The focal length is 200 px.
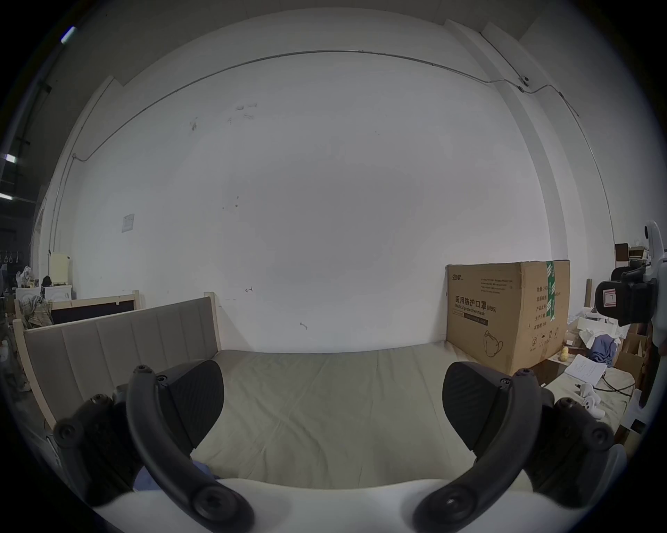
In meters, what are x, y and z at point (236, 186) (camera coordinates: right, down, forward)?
(-0.653, -0.549, 1.159)

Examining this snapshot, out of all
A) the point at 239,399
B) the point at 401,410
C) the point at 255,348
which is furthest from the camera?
the point at 255,348

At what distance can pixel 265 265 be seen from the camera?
1.153 m

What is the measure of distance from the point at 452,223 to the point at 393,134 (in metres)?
0.753

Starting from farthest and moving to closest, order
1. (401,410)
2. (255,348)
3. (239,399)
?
(255,348) > (239,399) > (401,410)

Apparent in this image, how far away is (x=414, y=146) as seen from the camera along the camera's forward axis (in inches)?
45.74

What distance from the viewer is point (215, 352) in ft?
3.414

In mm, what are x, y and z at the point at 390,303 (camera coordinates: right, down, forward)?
(347, 219, 1153)

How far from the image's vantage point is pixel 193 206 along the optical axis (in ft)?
3.787

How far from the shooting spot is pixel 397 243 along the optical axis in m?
1.159

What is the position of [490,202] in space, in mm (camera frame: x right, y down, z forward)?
(1208, -498, 1154)

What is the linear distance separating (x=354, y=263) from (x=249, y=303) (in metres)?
0.687

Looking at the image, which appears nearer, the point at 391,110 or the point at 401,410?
the point at 401,410

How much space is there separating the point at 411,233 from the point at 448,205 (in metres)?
0.360

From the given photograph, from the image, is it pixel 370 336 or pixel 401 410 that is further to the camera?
pixel 370 336

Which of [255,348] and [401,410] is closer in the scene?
[401,410]

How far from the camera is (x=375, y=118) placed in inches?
45.89

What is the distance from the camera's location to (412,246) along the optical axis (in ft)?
3.801

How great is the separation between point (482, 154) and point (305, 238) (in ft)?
5.260

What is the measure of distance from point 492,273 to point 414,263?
1.628 ft

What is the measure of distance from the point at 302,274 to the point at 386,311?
548 mm

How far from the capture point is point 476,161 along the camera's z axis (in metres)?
1.156

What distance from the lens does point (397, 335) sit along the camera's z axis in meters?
1.149
